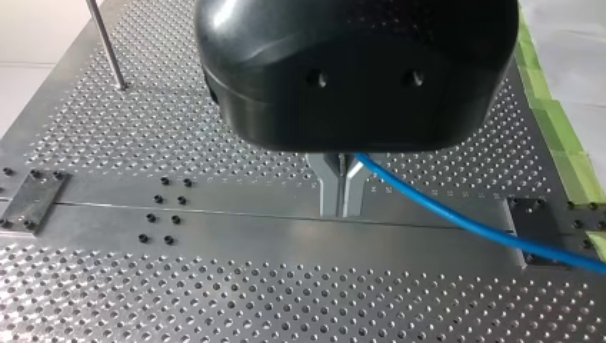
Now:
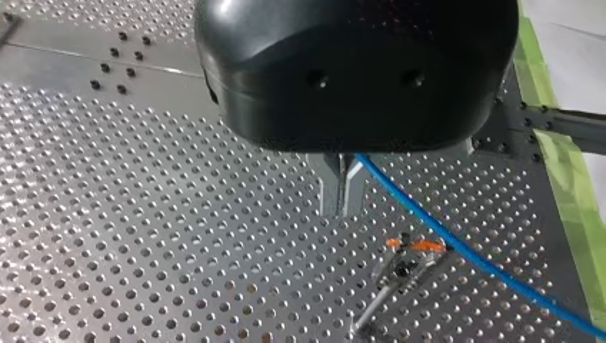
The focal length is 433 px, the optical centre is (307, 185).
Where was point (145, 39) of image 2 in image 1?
[186, 181]
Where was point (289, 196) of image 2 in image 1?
out of view
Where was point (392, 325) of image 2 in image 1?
out of view
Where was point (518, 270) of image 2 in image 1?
out of view
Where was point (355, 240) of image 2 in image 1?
out of view
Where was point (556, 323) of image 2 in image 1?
out of view
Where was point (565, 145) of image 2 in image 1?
out of view
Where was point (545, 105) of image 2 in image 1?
[593, 202]
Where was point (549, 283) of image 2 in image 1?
out of view
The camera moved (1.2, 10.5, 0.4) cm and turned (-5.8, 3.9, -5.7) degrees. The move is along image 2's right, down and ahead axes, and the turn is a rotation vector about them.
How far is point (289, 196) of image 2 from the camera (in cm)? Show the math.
Same point in image 1: out of view, so can't triangulate
Depth ≈ 45.2 cm
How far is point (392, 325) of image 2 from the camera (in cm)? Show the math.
Same point in image 1: out of view, so can't triangulate
Depth ≈ 39.1 cm
